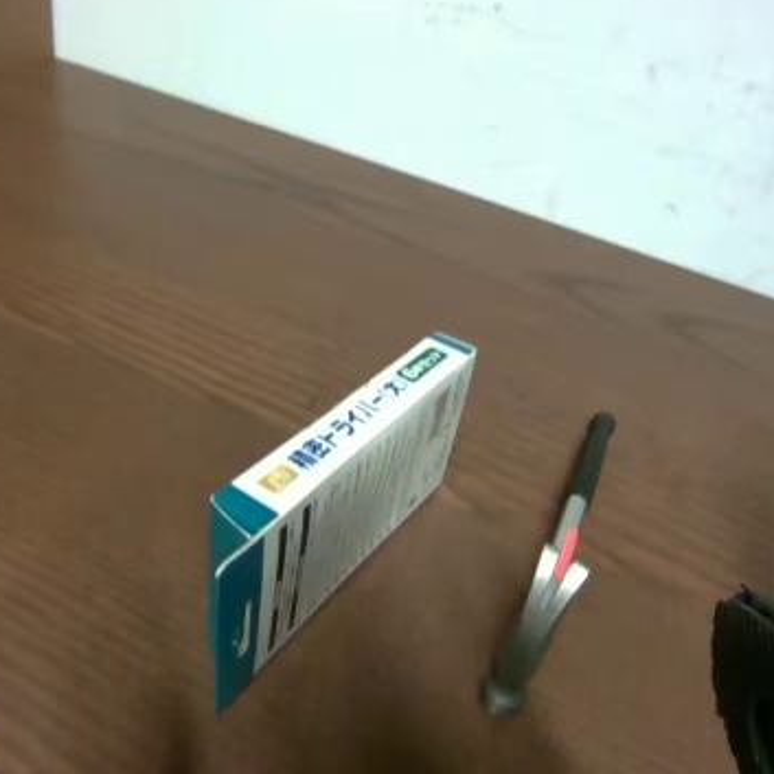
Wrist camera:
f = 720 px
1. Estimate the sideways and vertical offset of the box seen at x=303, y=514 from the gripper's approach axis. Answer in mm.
17 to the left, 62 down
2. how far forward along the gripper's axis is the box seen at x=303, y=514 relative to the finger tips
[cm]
10.9
